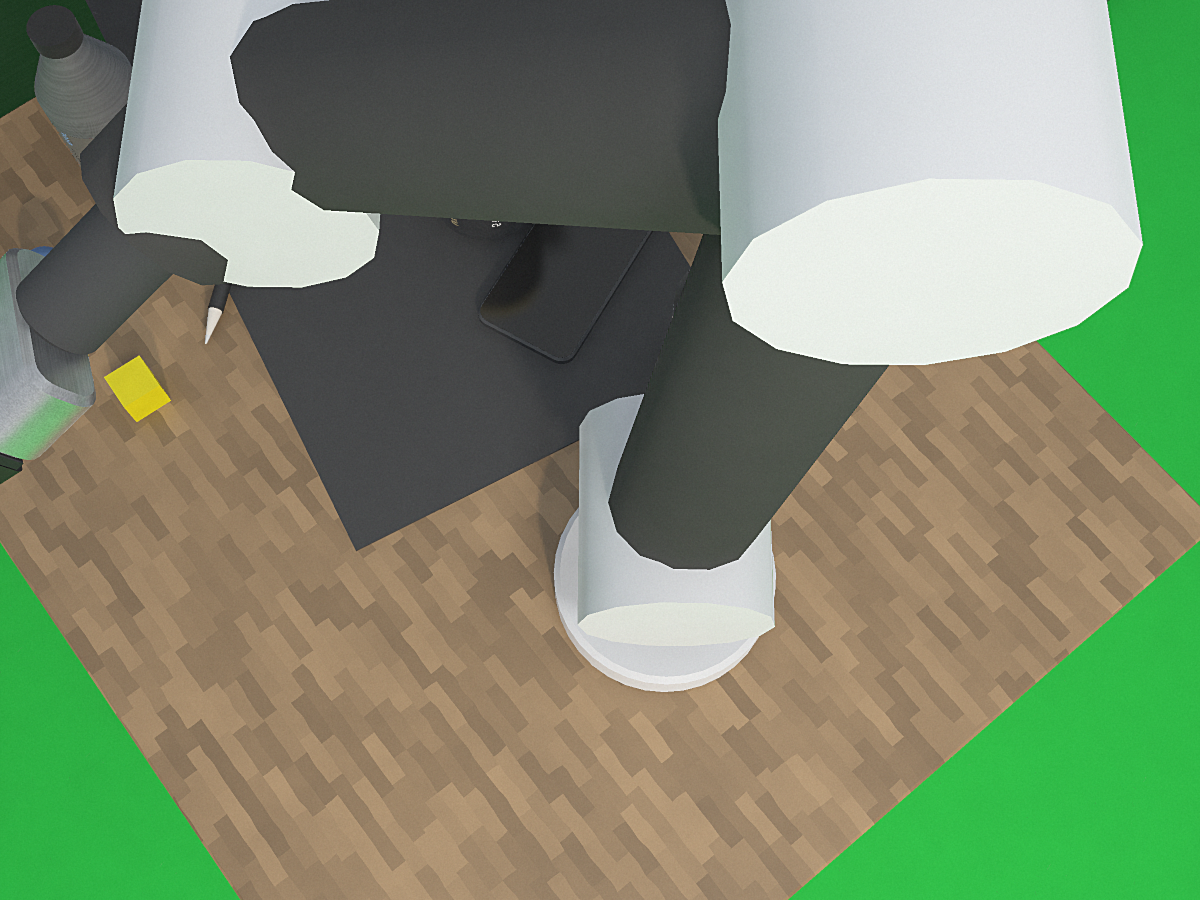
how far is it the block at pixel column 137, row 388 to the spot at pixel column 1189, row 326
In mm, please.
around 1509 mm
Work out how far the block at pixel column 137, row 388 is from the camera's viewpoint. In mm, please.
around 924 mm
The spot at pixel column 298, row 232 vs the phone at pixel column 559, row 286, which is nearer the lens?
the spot at pixel column 298, row 232
